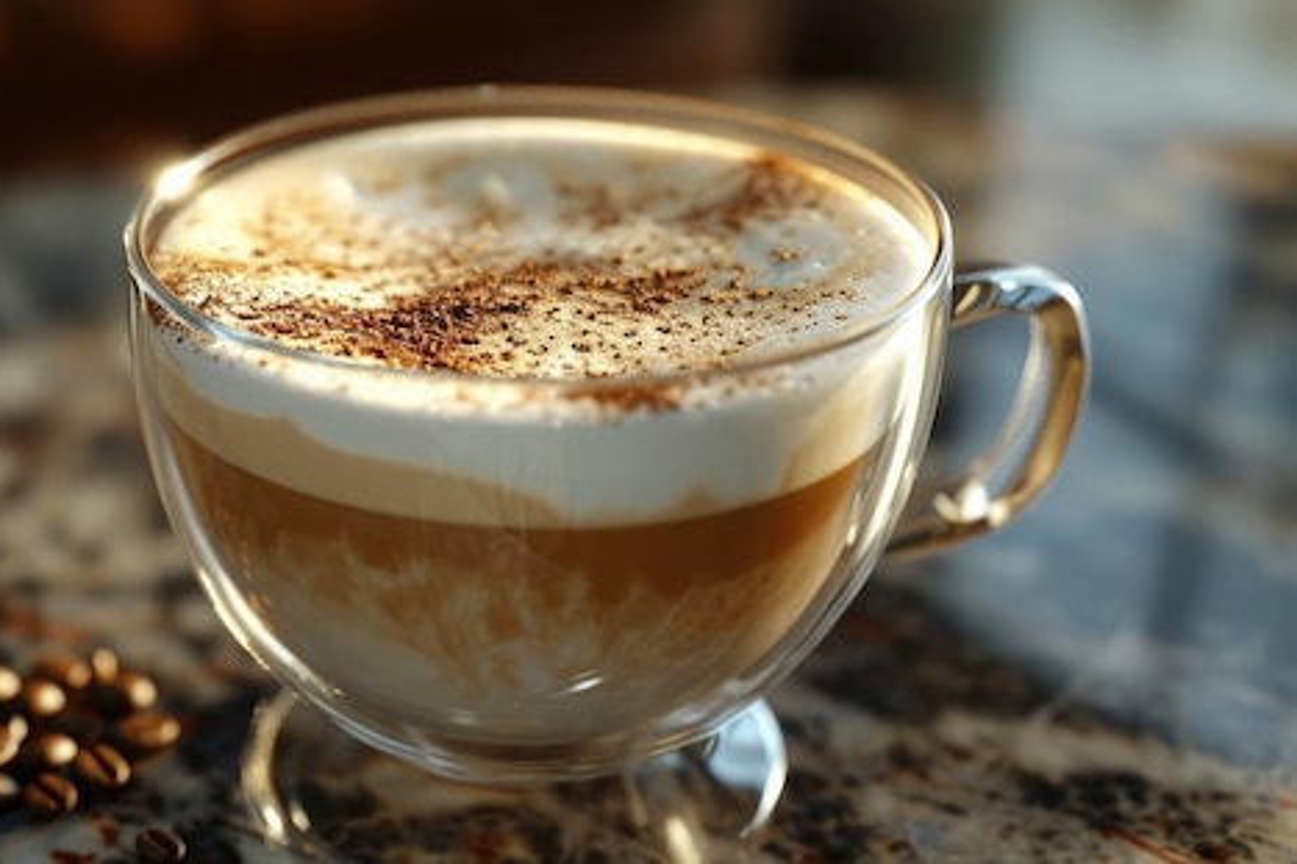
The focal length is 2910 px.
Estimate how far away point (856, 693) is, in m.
0.344
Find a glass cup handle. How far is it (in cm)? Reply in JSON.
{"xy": [1023, 420], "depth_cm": 33.8}
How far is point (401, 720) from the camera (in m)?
0.316
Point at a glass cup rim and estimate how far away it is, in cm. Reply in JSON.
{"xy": [520, 109], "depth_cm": 36.8}
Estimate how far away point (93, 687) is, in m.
0.343
